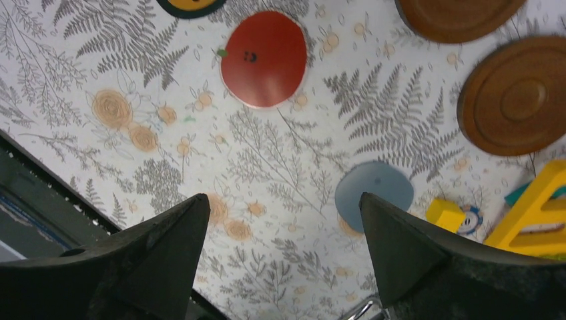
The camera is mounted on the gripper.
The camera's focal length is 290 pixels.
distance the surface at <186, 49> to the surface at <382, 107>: 19.2 cm.
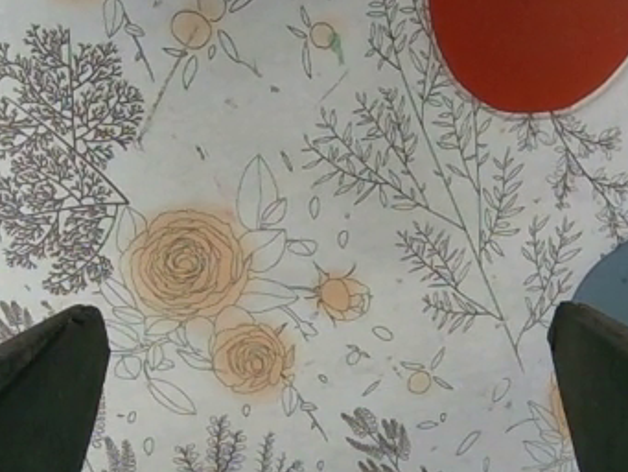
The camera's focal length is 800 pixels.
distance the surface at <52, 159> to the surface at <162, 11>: 5.8 cm.
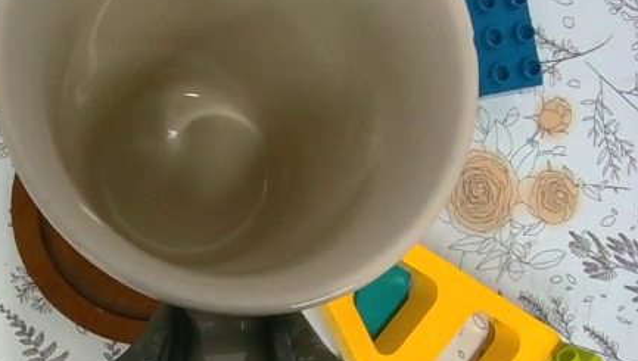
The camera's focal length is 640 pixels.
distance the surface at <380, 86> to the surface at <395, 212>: 3.0 cm.
